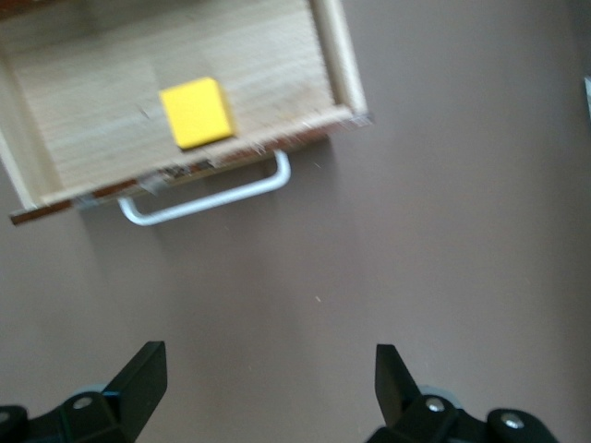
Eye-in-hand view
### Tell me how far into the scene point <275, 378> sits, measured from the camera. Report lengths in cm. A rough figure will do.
Approx. 53 centimetres.

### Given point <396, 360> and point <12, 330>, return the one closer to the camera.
Point <396, 360>.

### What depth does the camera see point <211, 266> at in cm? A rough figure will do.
Approx. 51 centimetres.

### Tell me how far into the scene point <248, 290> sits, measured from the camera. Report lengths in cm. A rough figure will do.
Approx. 51 centimetres.

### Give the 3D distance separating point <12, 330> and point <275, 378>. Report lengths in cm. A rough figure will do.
Approx. 39 centimetres.

